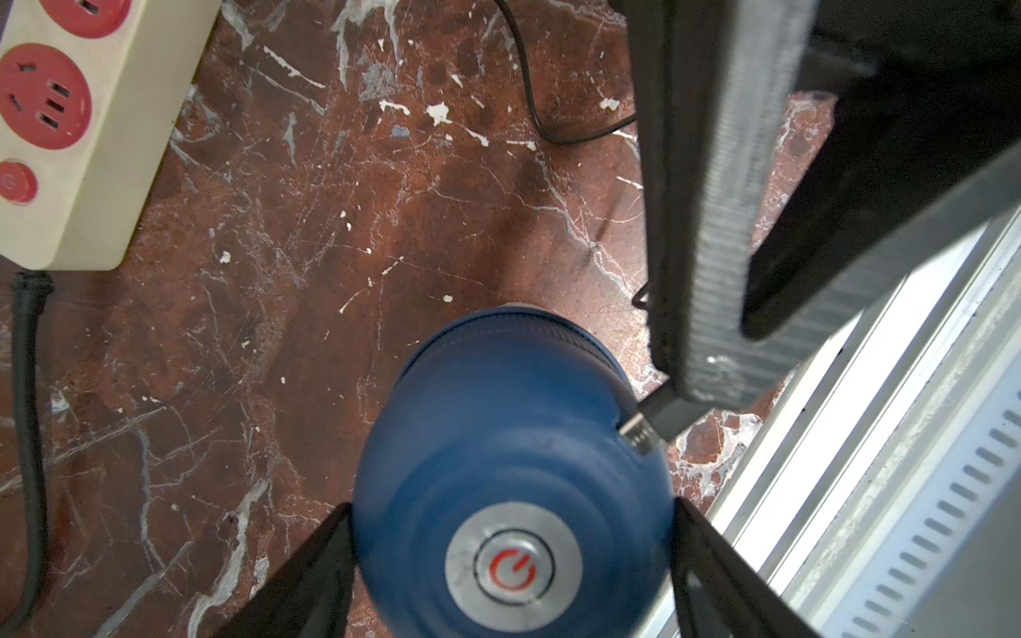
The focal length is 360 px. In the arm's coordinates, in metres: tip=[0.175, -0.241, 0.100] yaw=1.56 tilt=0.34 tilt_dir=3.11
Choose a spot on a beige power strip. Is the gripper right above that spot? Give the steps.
Beige power strip: pixel (86, 182)
Going straight down, the gripper lands at: (508, 519)
Error right in the picture ≈ -0.178 m
Error up in the picture ≈ 0.097 m
Picture right, in the arm's axes = (cos(yaw), sin(yaw)) = (cos(1.56), sin(1.56)) = (0.011, 1.000)
Picture up, in the arm's axes = (-sin(yaw), cos(yaw)) = (-1.000, 0.011)
Move = error right · picture right + error up · picture up = -0.178 · (0.011, 1.000) + 0.097 · (-1.000, 0.011) = (-0.099, -0.177) m
Target = tip + move = (0.175, -0.241) + (-0.099, -0.177) = (0.076, -0.418) m
Length of the move = √((-0.099)² + (-0.177)²) = 0.203 m
Lined up (within 0.02 m)? 0.203 ≥ 0.02, so no
